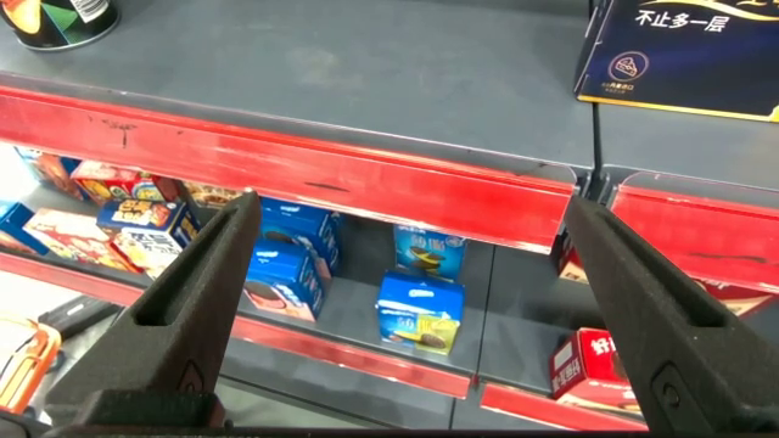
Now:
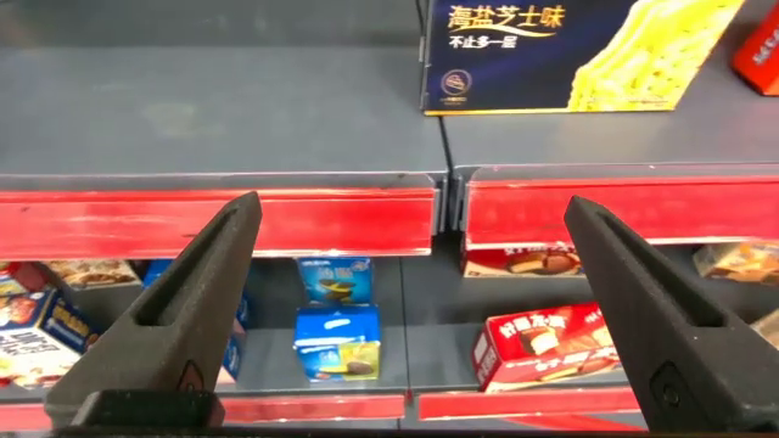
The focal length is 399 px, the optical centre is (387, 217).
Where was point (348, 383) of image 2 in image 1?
[418, 352]
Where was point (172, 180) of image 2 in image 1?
[304, 127]
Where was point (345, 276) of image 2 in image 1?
[437, 248]
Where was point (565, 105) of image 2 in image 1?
[767, 112]
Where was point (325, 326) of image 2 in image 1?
[409, 293]
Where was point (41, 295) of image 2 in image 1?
[175, 205]
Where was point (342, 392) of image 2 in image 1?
[409, 358]
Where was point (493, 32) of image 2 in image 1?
[699, 9]
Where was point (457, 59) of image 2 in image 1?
[636, 38]
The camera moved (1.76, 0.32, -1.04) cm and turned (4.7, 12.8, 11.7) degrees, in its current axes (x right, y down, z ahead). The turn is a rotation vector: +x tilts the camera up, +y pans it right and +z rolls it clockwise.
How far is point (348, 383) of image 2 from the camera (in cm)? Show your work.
Same point in image 1: (418, 352)
Lens distortion: small
Without the rotation = (418, 352) rotated by (-4.7, -12.8, -11.7) degrees = (360, 389)
Shift in x = 360 − 348 = 12 px
Pixels from centre = 360 − 387 = -27 px
Depth = (focal length × move right − pixels from centre × move ahead) ÷ shift = (399 × 1.76 − (-27) × (-1.04)) ÷ 12 = (702.24 − 28.08) ÷ 12 = 674.16 ÷ 12 = 56.2 cm
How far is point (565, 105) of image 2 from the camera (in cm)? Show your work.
Same point in image 1: (767, 112)
Lens distortion: small
Without the rotation = (767, 112) rotated by (-4.7, -12.8, -11.7) degrees = (600, 106)
Shift in x = 600 − 565 = 35 px
Pixels from centre = 600 − 387 = 213 px
Depth = (focal length × move right − pixels from centre × move ahead) ÷ shift = (399 × 1.76 − 213 × (-1.04)) ÷ 35 = (702.24 − (-221.52)) ÷ 35 = 923.76 ÷ 35 = 26.4 cm
